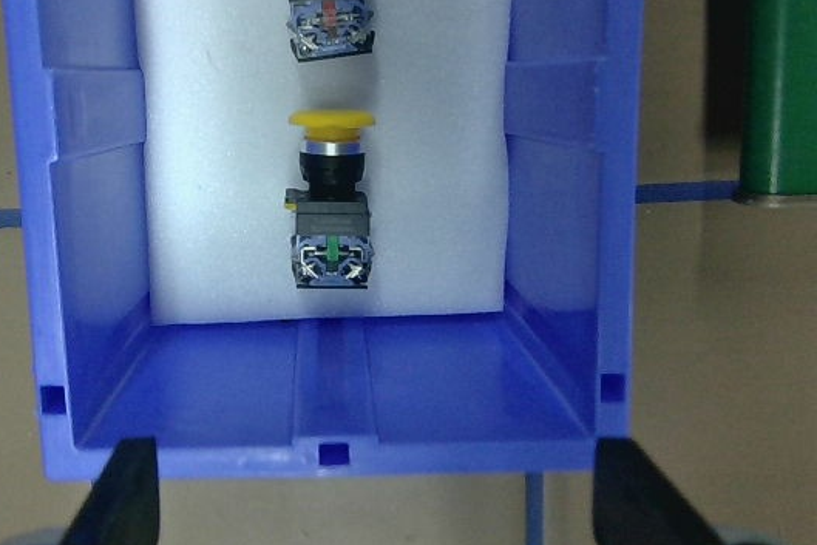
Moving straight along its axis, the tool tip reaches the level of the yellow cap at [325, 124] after 16 cm.
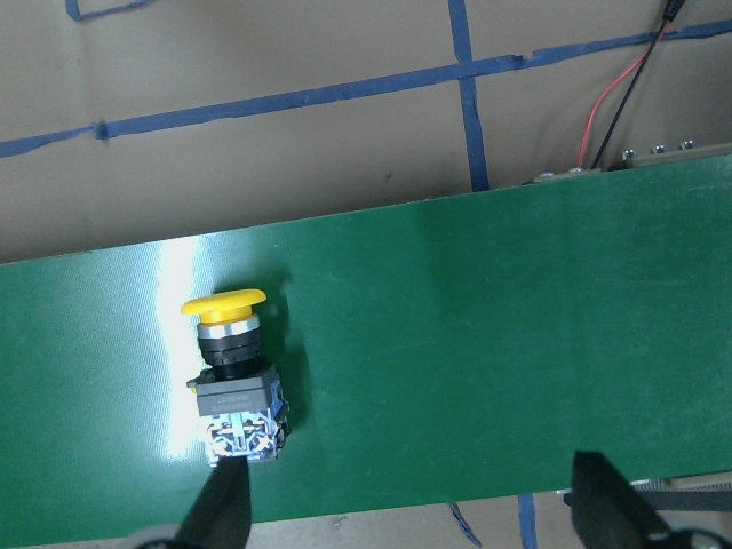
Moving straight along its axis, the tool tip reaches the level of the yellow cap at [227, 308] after 9 cm.
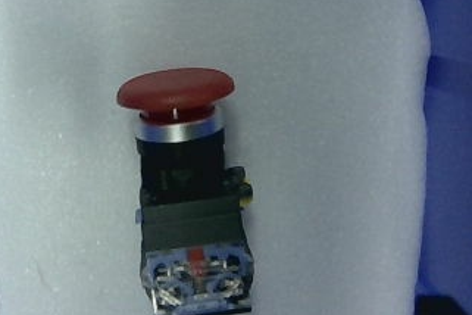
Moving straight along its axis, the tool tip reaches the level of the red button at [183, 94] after 5 cm.
